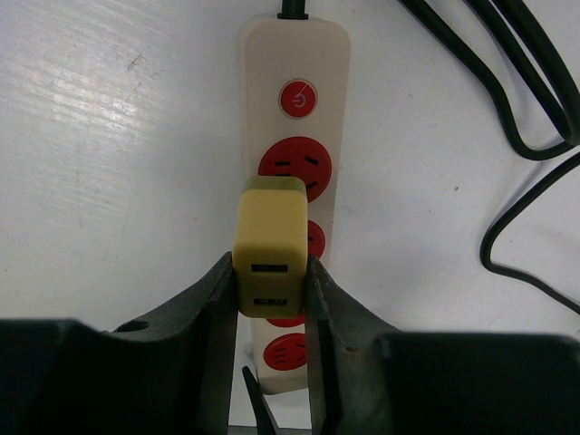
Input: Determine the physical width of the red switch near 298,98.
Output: 1.6 centimeters.
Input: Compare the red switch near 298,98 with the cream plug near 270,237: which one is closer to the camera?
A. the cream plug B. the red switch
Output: A.
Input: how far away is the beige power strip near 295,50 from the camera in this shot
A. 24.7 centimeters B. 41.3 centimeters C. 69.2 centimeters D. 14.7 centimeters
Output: D.
